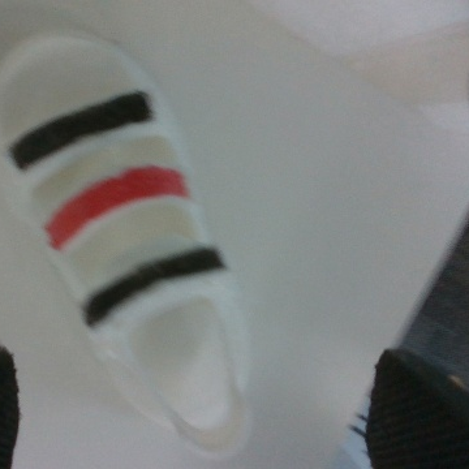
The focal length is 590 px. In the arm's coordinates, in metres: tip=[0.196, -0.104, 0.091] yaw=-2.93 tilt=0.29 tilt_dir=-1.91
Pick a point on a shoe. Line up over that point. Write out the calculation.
Shoe: at (121, 248)
Spot straight below the gripper: (154, 328)
Offset right in the image ≈ -0.008 m
Offset up in the image ≈ 0.023 m
Image right, in the arm's axes = (cos(yaw), sin(yaw)) = (cos(-2.93), sin(-2.93)) = (-0.978, -0.210)
Image up, in the arm's axes = (-sin(yaw), cos(yaw)) = (0.210, -0.978)
Move = offset right × image right + offset up × image up = -0.008 × (-0.978, -0.210) + 0.023 × (0.210, -0.978) = (0.013, -0.021) m
Target = tip + move = (0.196, -0.104) + (0.013, -0.021) = (0.209, -0.125) m
Distance to move = √(0.013² + (-0.021)²) = 0.025 m
Already lined up (within 0.02 m)? 0.025 ≥ 0.02, so no
